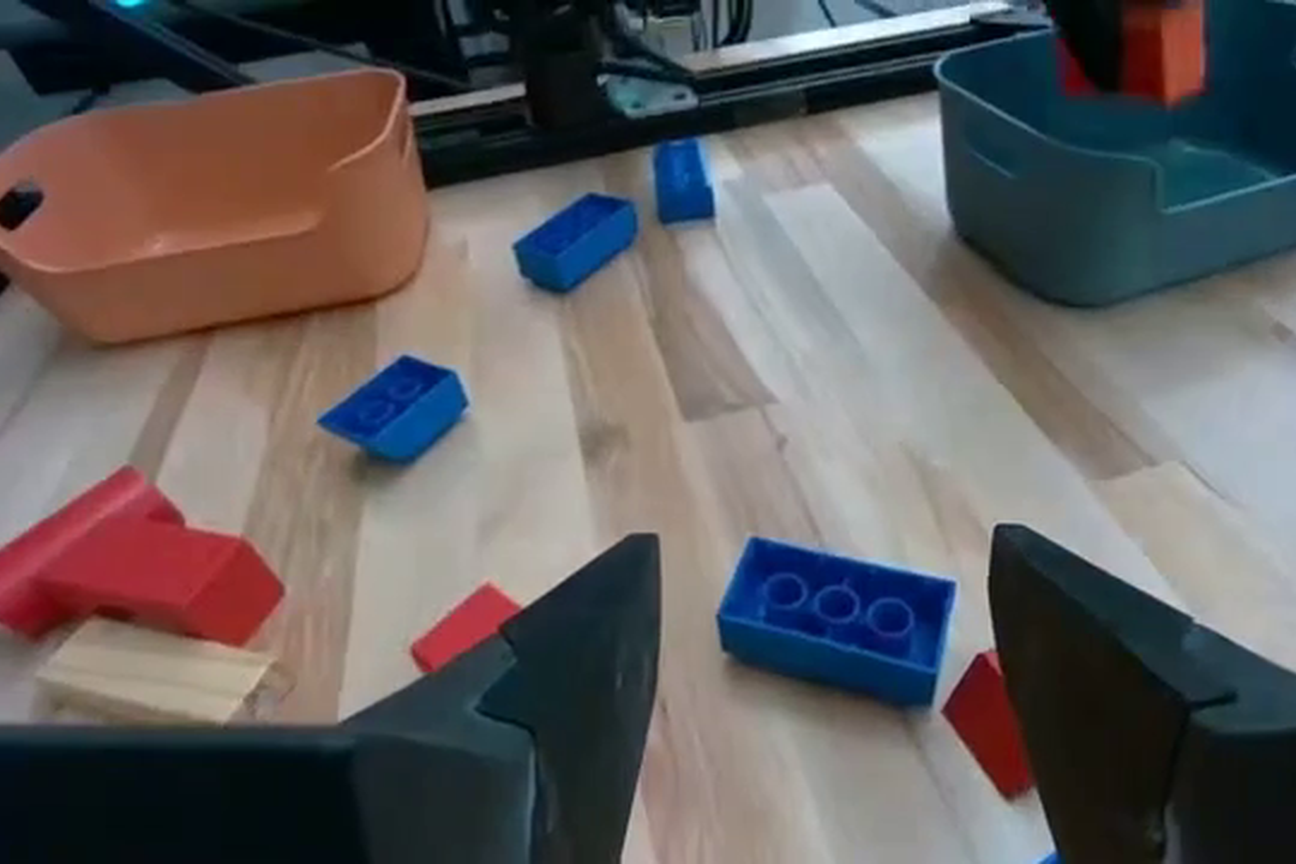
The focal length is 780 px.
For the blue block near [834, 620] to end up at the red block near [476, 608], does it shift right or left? left
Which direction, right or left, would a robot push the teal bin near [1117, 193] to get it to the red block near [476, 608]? left
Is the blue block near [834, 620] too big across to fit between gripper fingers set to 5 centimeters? nope
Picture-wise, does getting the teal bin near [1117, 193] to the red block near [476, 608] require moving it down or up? down
